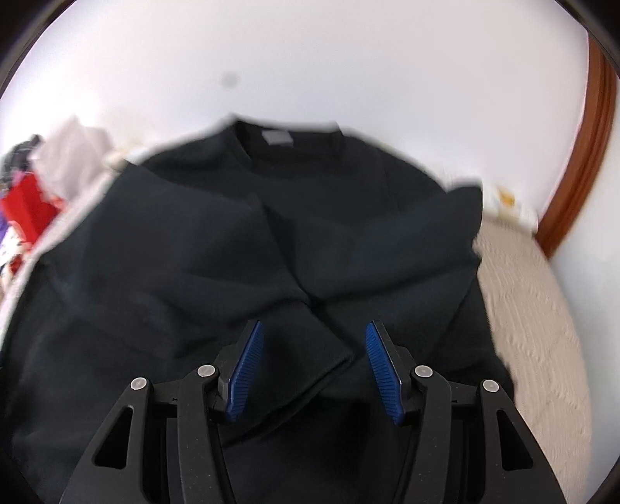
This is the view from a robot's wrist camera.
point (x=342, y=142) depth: 305 mm
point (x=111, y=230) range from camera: 209 mm
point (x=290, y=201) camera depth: 277 mm
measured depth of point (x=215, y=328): 173 mm
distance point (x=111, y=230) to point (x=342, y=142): 327 mm
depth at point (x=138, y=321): 163 mm
